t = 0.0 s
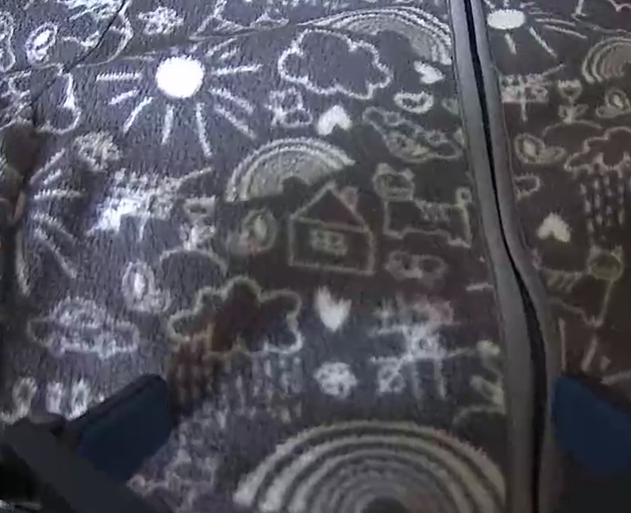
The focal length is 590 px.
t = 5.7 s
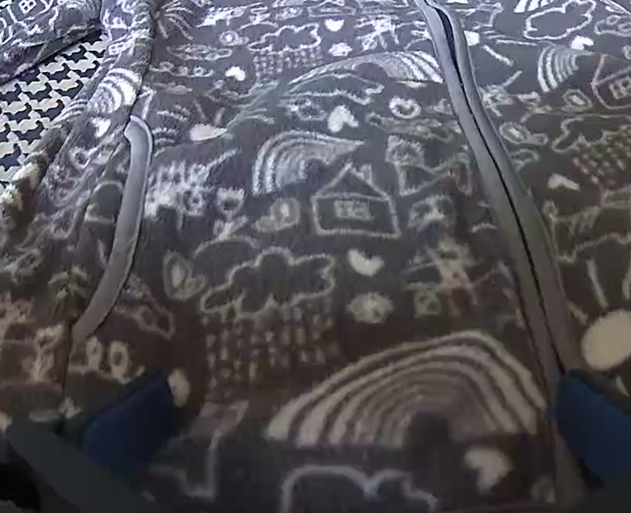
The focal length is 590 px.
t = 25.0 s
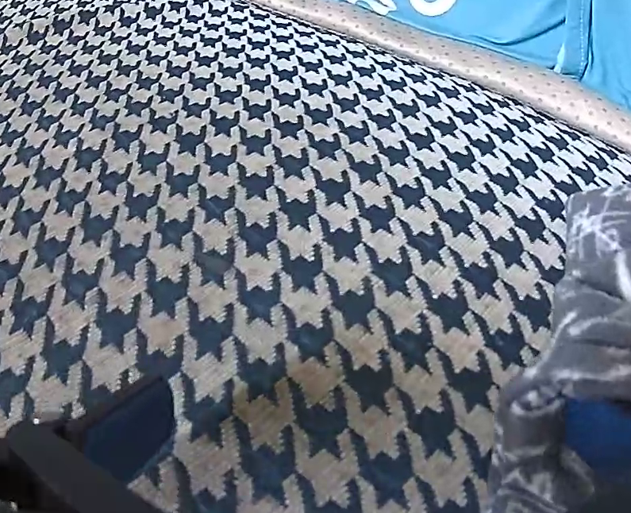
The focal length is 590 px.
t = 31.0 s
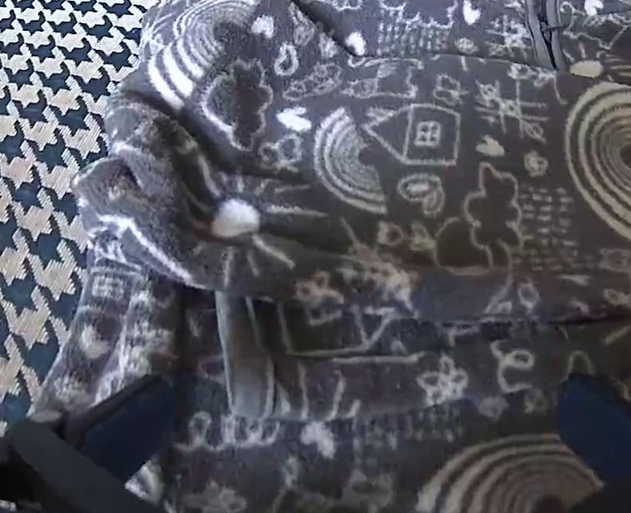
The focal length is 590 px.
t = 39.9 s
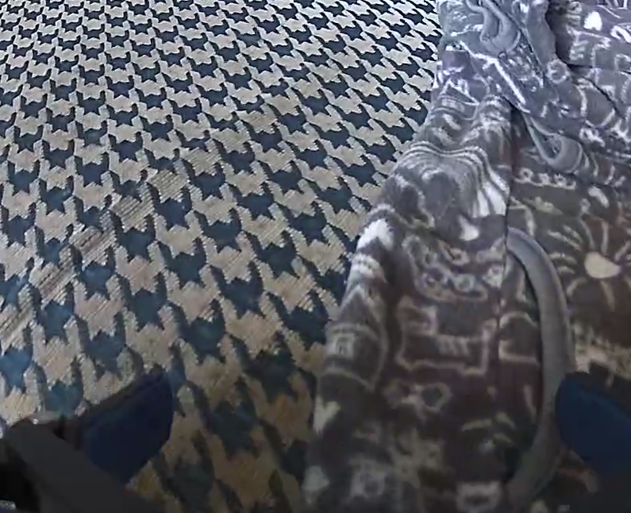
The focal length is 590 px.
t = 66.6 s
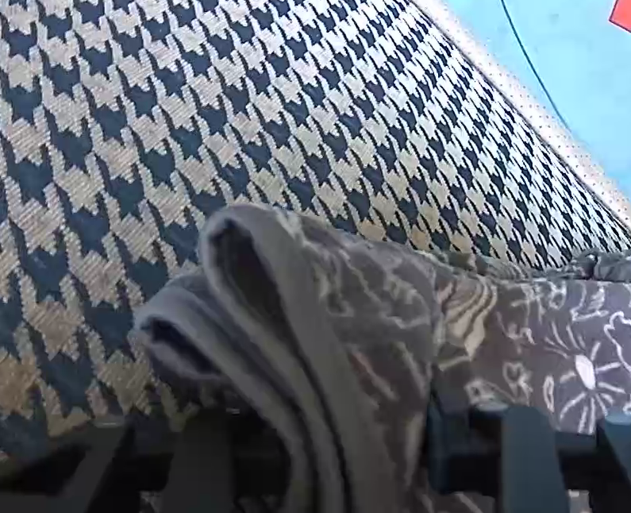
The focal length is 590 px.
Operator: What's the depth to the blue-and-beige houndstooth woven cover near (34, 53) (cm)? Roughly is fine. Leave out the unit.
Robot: 19
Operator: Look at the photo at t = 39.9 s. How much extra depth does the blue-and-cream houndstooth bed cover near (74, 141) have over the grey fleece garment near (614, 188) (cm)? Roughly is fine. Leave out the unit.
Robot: 4
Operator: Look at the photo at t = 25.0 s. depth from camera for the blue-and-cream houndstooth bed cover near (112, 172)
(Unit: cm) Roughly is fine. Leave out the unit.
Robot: 26
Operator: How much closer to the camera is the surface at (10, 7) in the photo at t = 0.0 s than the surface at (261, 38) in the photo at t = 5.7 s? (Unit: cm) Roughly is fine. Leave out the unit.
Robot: 9
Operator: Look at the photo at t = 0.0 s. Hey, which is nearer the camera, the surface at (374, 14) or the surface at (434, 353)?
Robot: surface at (434, 353)
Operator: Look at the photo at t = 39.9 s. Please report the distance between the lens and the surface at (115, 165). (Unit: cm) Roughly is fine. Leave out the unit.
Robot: 25
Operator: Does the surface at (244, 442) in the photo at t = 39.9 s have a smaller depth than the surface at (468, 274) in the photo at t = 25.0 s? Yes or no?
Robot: Yes
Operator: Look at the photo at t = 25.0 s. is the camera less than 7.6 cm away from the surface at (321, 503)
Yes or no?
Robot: No
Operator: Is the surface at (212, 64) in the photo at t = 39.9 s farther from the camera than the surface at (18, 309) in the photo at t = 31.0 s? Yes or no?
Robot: Yes
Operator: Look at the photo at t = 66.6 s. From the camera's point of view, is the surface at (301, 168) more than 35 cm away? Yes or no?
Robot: No
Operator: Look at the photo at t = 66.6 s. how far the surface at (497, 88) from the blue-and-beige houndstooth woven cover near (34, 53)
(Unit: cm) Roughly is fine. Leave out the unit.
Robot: 39
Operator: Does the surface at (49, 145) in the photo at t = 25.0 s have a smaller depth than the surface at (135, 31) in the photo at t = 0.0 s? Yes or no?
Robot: No
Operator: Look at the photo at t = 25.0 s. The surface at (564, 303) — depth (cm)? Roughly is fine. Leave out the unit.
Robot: 17
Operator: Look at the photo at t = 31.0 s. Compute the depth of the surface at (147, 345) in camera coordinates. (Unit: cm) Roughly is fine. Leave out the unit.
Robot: 17
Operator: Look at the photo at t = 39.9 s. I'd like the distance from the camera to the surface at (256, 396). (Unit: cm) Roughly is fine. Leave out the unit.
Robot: 17
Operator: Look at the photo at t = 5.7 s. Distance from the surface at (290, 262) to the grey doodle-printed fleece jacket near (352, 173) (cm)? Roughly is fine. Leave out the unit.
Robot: 5
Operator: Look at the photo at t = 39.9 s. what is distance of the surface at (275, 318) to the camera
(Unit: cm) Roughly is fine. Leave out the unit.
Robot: 19
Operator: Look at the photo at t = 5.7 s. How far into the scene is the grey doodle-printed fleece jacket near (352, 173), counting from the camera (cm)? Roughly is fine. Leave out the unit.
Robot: 21
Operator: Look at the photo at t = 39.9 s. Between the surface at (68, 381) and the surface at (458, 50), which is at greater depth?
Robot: surface at (458, 50)
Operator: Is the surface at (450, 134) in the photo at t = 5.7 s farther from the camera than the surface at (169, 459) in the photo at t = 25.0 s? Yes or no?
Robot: Yes
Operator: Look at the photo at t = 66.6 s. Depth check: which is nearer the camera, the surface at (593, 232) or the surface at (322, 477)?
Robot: surface at (322, 477)
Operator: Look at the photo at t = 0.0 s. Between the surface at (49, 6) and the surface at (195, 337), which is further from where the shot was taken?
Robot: surface at (49, 6)
